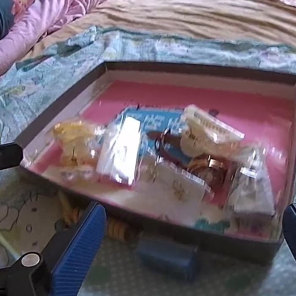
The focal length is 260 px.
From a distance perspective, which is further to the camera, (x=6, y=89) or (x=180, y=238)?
(x=6, y=89)

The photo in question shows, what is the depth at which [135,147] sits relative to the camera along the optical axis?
11.13 inches

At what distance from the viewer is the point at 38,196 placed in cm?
27.5

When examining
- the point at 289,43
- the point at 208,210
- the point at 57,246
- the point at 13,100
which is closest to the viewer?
the point at 57,246

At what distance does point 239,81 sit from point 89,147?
0.676 ft

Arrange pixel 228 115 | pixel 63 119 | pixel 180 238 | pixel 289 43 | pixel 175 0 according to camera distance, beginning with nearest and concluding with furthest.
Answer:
pixel 180 238 < pixel 228 115 < pixel 63 119 < pixel 289 43 < pixel 175 0

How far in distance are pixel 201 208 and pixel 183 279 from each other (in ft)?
0.214

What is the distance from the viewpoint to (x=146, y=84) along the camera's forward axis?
0.392 m

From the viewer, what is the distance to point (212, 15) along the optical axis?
59.9 cm

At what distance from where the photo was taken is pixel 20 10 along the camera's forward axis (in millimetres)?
644

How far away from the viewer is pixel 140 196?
0.794 ft

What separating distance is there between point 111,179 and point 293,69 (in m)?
0.300

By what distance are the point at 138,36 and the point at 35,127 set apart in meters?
0.376

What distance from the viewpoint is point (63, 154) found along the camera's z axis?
0.272 m

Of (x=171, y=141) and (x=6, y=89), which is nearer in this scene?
(x=171, y=141)

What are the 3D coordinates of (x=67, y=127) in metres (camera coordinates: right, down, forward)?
(-0.090, -0.023, 0.282)

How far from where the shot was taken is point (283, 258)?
16.6cm

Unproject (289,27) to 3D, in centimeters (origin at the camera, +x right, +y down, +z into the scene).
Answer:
(29.6, -26.3, 46.1)

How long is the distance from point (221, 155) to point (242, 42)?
30.6 centimetres

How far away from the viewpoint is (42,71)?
1.860ft

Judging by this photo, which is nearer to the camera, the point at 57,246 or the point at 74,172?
the point at 57,246

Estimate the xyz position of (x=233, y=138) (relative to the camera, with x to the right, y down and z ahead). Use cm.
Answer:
(7.8, -0.9, 23.1)

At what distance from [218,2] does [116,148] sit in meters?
0.672
